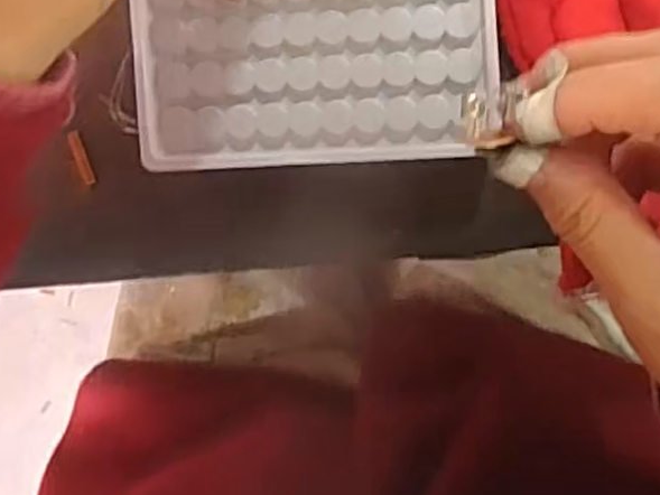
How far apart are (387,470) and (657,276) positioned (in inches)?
9.18

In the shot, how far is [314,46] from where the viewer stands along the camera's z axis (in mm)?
279

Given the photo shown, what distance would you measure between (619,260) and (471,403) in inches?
8.26

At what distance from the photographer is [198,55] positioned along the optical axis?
0.947 ft

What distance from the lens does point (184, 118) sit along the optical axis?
11.55 inches

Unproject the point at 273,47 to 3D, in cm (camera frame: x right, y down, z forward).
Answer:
(-1.9, -7.3, 28.2)

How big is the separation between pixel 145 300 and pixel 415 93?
0.27 metres

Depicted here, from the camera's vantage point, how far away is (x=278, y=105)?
28.8 centimetres

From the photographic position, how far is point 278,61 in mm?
283

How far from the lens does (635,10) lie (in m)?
0.27

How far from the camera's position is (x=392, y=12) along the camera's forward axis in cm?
27.1

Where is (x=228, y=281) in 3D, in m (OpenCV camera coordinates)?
(-0.054, 0.016, 0.456)

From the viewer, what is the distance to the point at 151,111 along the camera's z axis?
294 mm

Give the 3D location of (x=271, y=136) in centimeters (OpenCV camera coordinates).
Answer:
(-2.0, -4.2, 28.8)

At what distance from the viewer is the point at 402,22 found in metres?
0.27
